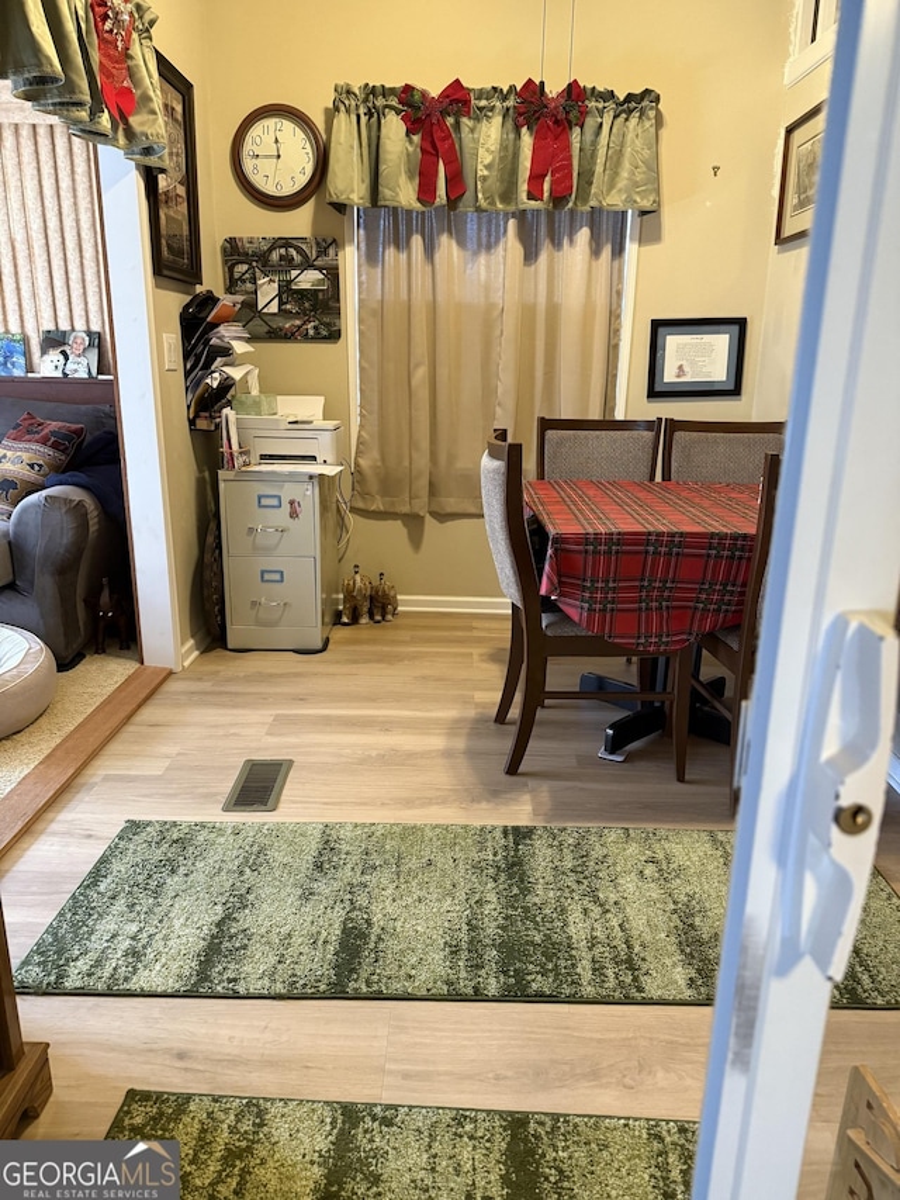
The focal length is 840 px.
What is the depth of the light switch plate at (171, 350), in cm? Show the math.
Edges: (170, 334), (172, 371)
Real span ≈ 14.2 cm
Apparent span = √((172 - 170)² + (371 - 334)²) = 37 px
Depth = focal length · real span / apparent span = 840 · 14.2 / 37 = 322.4 cm
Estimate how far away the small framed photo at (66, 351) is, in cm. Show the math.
Edges: (40, 354), (100, 354)
Real span ≈ 31.5 cm
Apparent span = 100 - 40 = 60 px
Depth = focal length · real span / apparent span = 840 · 31.5 / 60 = 441.0 cm
